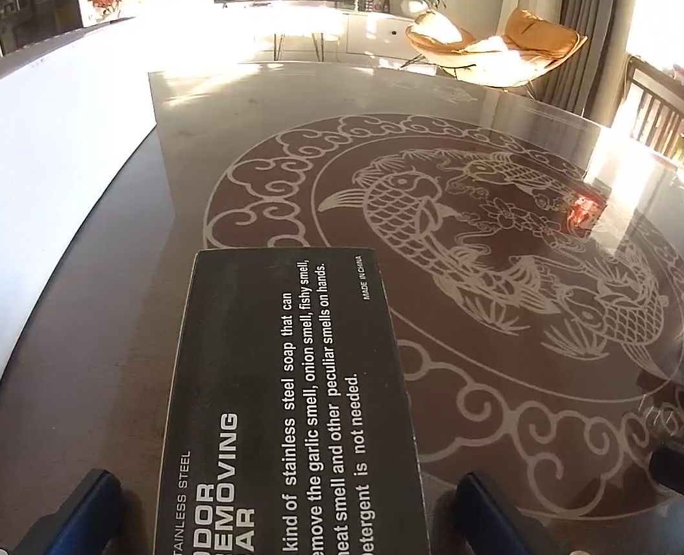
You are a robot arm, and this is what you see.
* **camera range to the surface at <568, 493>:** 11.3 cm
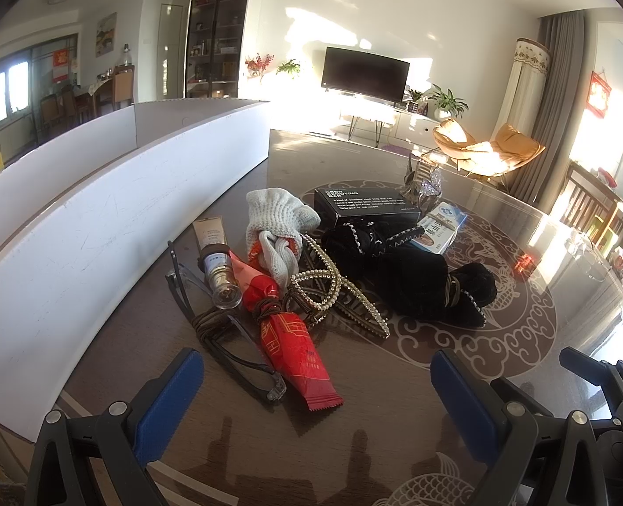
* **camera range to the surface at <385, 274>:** 18.5 cm
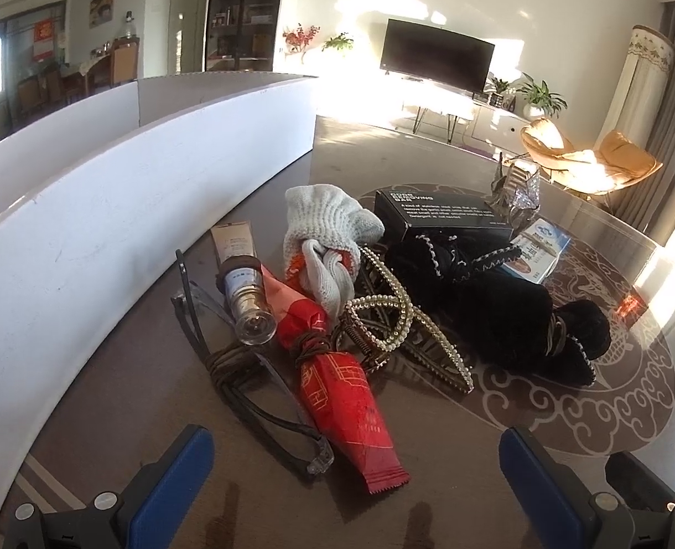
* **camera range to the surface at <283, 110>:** 28.5 cm
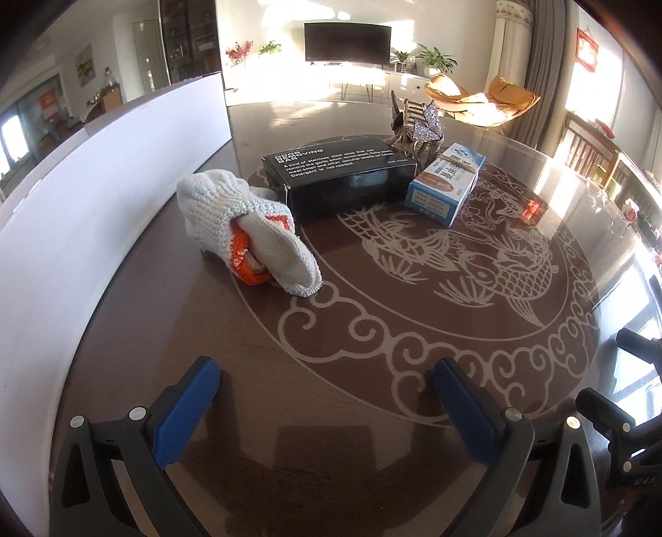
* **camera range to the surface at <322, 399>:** 10.4 cm
